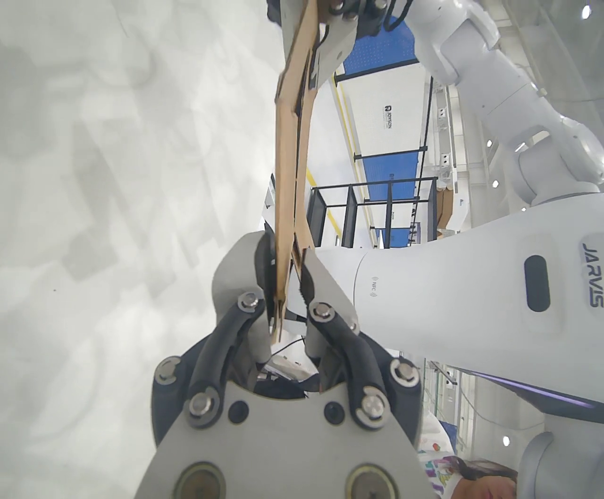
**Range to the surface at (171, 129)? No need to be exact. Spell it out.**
Twenty-five centimetres.

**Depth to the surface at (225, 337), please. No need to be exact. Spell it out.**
Eight centimetres.

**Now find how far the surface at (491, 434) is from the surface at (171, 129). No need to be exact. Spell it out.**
Five hundred ninety-five centimetres.

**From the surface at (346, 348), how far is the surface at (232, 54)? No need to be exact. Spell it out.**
Forty-four centimetres.

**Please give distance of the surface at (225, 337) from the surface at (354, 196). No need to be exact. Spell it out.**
Two hundred twenty-two centimetres.

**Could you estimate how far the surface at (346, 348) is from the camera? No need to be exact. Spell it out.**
Seven centimetres.

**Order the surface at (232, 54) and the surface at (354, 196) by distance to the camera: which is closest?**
The surface at (232, 54).

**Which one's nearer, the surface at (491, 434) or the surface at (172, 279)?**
The surface at (172, 279).

